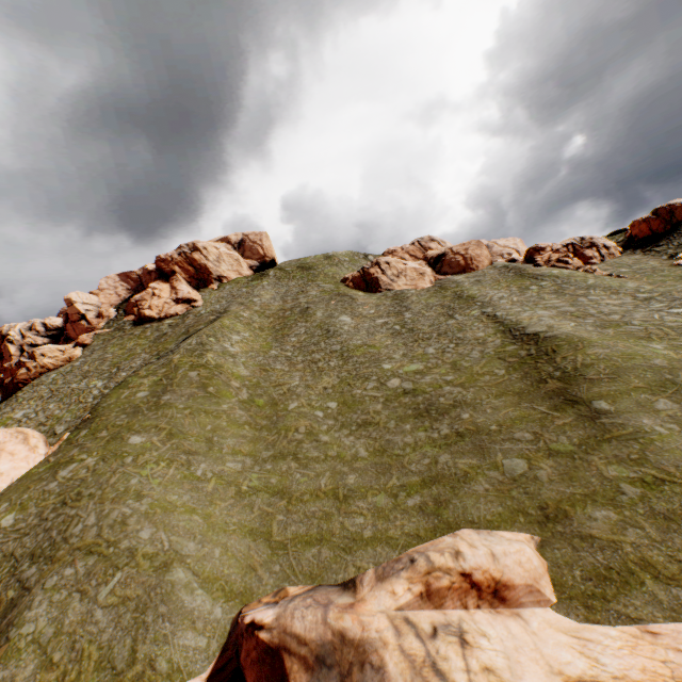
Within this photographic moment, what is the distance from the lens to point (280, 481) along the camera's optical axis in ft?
69.5

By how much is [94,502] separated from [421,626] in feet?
58.3

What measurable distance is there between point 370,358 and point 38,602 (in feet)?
90.0

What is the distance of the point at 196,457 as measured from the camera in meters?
22.6

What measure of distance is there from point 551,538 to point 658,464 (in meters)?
6.08

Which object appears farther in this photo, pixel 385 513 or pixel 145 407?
pixel 145 407

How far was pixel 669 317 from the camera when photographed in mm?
27984

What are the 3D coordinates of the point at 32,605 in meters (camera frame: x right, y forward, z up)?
(-12.33, 13.62, -10.58)

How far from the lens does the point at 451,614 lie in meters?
11.1

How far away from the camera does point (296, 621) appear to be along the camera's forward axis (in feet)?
34.6

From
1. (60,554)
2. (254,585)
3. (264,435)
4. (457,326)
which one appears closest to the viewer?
(254,585)

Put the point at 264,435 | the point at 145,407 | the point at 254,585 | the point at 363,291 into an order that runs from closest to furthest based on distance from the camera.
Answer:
1. the point at 254,585
2. the point at 264,435
3. the point at 145,407
4. the point at 363,291

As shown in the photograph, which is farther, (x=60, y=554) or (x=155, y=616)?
(x=60, y=554)

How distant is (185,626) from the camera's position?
12.9 metres

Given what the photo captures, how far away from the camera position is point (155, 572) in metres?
14.5

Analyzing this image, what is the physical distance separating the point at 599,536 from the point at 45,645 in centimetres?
2097

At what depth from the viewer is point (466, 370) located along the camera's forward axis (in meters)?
28.2

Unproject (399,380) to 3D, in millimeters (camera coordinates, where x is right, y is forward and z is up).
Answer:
(5061, 29719, -3483)

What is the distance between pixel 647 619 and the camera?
34.2 ft

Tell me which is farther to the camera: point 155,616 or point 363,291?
point 363,291

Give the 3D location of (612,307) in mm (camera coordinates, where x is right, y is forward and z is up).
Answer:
(25288, 31797, 3130)

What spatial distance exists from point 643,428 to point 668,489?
4226mm

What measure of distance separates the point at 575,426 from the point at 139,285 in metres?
80.8
